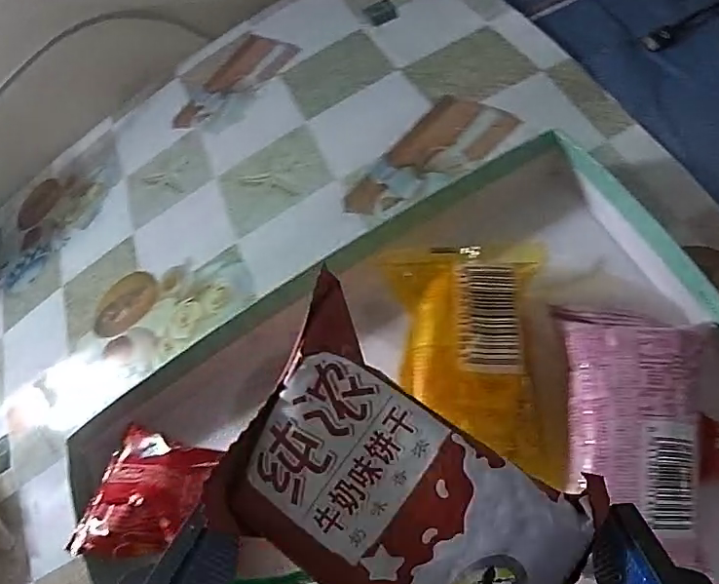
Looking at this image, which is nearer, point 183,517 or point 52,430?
point 183,517

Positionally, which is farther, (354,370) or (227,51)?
(227,51)

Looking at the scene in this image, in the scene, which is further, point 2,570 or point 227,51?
point 227,51

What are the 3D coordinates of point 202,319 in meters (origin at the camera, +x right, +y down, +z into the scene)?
(-0.087, 0.014, 0.325)

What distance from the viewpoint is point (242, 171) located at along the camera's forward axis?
370 mm

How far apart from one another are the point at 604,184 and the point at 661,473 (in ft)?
0.435

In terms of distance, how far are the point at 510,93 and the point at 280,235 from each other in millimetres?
153

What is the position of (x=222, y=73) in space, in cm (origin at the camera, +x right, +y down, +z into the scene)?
(-10.5, -16.6, 42.5)

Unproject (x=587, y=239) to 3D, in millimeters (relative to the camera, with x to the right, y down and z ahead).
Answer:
(106, -26, 265)

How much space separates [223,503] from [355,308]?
0.187 meters

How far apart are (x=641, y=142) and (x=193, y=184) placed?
0.274 metres

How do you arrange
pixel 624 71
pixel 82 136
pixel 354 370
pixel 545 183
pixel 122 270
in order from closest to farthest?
pixel 354 370, pixel 545 183, pixel 624 71, pixel 122 270, pixel 82 136

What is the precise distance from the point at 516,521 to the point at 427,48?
1.098 ft

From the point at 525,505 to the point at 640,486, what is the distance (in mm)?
105

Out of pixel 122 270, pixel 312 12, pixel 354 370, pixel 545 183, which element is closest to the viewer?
pixel 354 370

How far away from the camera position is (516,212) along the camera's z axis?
281mm

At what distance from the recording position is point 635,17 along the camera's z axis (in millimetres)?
325

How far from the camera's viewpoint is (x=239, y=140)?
0.385 m

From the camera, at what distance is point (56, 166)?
46.9cm

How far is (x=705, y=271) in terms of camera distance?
0.238 m

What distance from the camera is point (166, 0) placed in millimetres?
422

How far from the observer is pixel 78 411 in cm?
33.0

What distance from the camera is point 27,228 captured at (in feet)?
1.461
